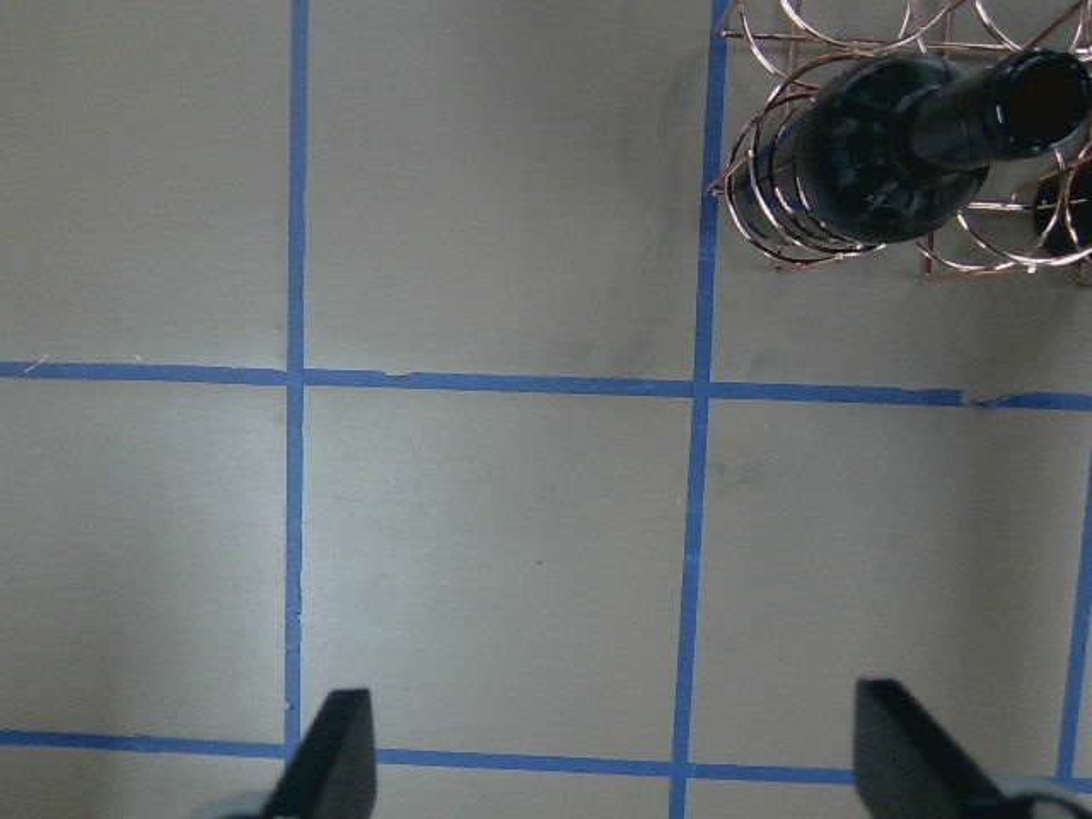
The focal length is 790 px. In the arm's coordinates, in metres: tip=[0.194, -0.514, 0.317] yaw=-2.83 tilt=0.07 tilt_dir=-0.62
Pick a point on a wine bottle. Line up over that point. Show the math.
Wine bottle: pixel (881, 161)
Where the gripper would land: (592, 484)
Error right in the image ≈ 0.102 m
Error up in the image ≈ 0.140 m
Image right, in the arm's axes = (cos(yaw), sin(yaw)) = (cos(-2.83), sin(-2.83)) = (-0.952, -0.307)
Image up, in the arm's axes = (-sin(yaw), cos(yaw)) = (0.307, -0.952)
Move = error right × image right + error up × image up = 0.102 × (-0.952, -0.307) + 0.140 × (0.307, -0.952) = (-0.054, -0.165) m
Goal = tip + move = (0.194, -0.514) + (-0.054, -0.165) = (0.140, -0.679) m
Length of the move = √((-0.054)² + (-0.165)²) = 0.174 m
Lined up to begin with (within 0.02 m)? 0.174 ≥ 0.02, so no
